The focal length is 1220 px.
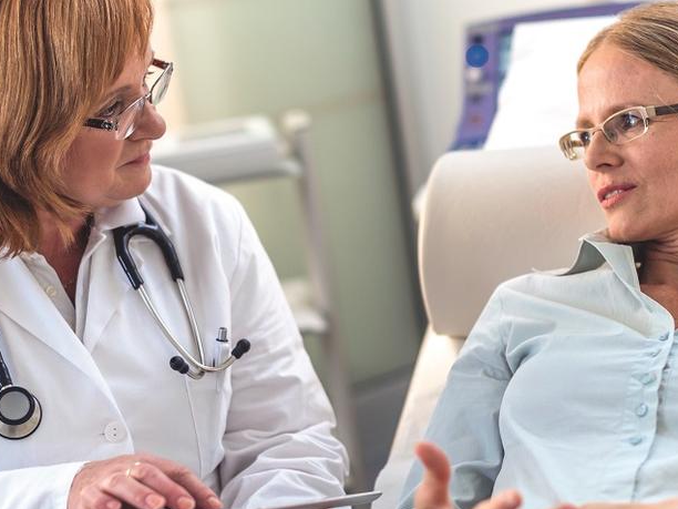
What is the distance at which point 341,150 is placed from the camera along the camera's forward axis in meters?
3.63

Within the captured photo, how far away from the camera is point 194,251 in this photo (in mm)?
1678

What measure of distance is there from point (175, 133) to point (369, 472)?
1023mm

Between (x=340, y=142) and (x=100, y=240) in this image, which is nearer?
(x=100, y=240)

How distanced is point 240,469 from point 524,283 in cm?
46

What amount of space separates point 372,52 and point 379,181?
386 mm

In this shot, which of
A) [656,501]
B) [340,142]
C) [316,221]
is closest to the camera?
[656,501]

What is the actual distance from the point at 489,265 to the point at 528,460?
46cm

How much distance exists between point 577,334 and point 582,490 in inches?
7.7

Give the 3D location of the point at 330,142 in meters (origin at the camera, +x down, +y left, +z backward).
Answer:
(-0.33, 0.02, -3.61)

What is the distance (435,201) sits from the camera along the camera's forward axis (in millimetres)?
1781

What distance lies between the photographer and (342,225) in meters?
3.66

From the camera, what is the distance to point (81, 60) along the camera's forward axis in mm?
1481

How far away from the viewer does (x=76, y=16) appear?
148cm

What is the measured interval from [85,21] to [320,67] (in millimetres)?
2111

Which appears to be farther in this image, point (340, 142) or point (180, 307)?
point (340, 142)

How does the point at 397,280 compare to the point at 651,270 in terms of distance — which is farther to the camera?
the point at 397,280

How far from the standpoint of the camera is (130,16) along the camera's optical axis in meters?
1.52

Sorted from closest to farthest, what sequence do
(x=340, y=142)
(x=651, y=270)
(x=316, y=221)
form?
1. (x=651, y=270)
2. (x=316, y=221)
3. (x=340, y=142)

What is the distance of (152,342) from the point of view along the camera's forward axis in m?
1.60

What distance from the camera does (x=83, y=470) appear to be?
1.41m

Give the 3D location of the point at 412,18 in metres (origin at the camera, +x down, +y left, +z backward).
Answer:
(-0.71, -0.22, -3.69)

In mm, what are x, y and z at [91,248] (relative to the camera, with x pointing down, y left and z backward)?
(-7, 323, -1603)
